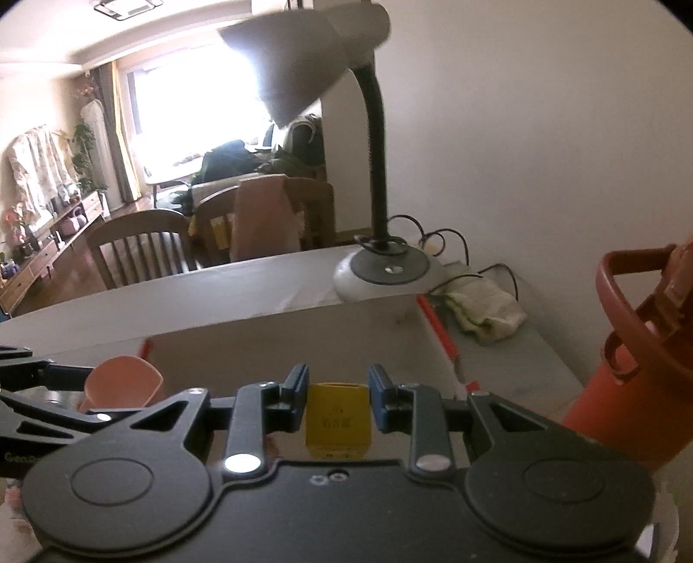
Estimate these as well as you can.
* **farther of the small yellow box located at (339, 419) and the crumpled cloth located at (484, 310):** crumpled cloth
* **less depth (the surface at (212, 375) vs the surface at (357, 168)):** surface at (212, 375)
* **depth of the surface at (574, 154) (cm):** 30
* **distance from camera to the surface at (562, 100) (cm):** 28
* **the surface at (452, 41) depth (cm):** 44
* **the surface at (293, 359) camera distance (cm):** 31
